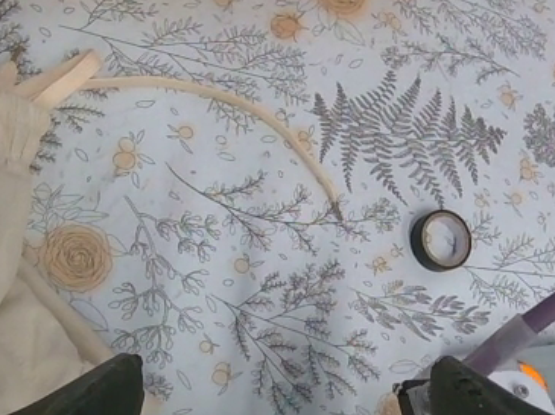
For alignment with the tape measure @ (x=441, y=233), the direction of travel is right.
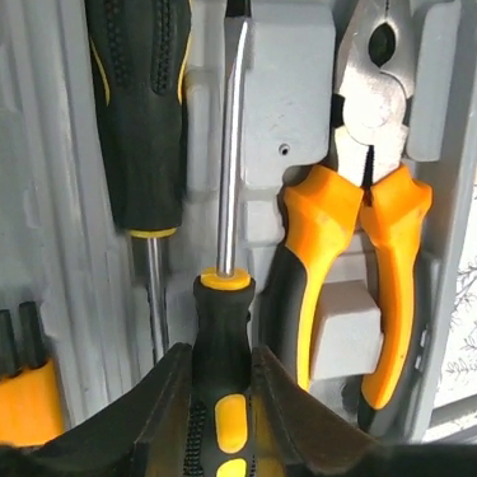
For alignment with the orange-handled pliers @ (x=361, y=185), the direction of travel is right.
